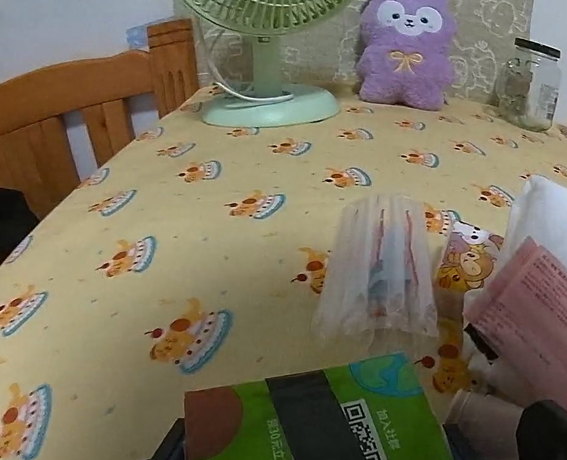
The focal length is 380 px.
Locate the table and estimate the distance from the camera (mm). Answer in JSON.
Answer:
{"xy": [248, 216], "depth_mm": 242}

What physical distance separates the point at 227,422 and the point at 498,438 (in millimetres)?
84

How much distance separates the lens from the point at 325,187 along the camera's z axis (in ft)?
0.897

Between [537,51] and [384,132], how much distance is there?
11.79 inches

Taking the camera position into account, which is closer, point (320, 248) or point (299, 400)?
point (299, 400)

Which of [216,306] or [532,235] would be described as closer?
[532,235]

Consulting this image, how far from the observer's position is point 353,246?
17.1cm

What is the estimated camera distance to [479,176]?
297mm

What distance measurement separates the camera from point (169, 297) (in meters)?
0.180

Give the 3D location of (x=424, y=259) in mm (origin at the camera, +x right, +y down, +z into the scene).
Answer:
(61, 11, 159)

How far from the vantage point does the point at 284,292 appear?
0.178 meters

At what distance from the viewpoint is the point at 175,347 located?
6.02 inches

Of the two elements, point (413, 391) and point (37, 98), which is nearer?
point (413, 391)

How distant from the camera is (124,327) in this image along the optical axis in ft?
0.538

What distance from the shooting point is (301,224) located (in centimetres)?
23.1

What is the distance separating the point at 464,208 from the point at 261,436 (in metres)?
0.218

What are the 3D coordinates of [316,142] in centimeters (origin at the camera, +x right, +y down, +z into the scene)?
(3.0, -8.5, 35.9)

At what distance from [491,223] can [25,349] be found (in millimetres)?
288
